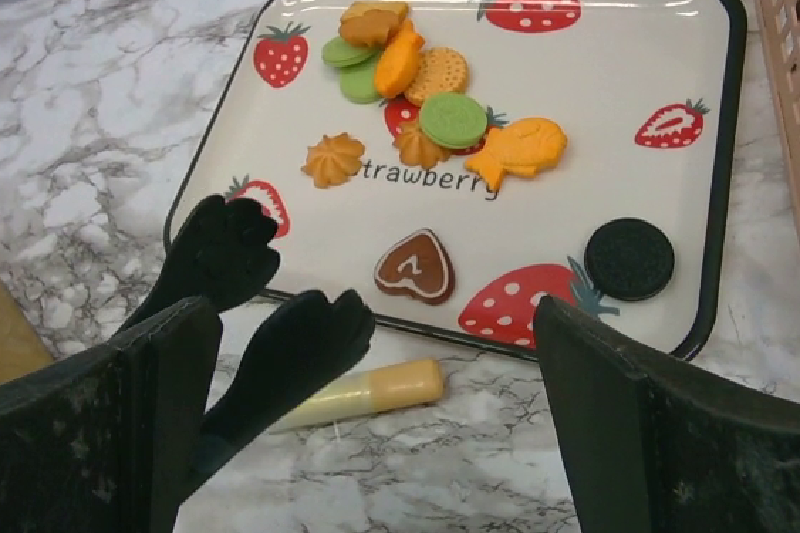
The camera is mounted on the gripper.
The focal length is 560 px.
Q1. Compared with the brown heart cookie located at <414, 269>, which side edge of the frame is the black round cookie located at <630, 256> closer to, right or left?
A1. right

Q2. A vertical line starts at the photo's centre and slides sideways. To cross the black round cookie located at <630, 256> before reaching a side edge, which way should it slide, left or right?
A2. right

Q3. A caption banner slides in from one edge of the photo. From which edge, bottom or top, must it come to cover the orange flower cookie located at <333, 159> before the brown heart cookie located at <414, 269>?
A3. top

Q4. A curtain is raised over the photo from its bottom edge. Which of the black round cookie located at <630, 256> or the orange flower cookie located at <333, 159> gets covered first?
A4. the black round cookie

